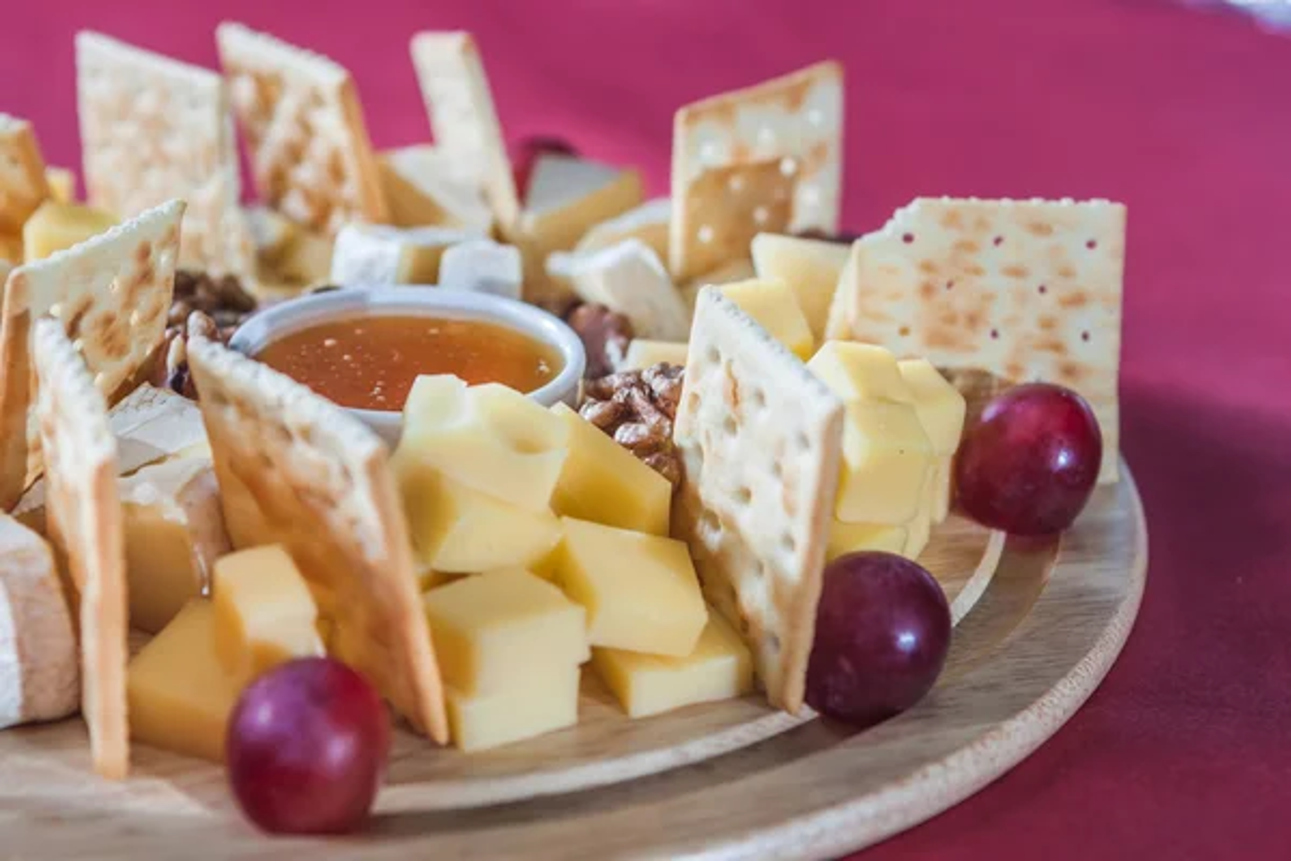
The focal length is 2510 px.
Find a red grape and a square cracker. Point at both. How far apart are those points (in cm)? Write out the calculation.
Red grape: pixel (308, 747), depth: about 30.5 cm
Square cracker: pixel (84, 534), depth: about 31.1 cm
Offset across the image: about 3.8 cm
Depth offset = 31.1 - 30.5 = 0.6 cm
Straight-line distance = sqrt(offset across the image^2 + depth offset^2) = sqrt(3.8^2 + 0.6^2) = 3.8 cm
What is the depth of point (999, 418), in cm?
39.2
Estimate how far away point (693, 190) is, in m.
0.452
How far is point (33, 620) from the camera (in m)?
0.329
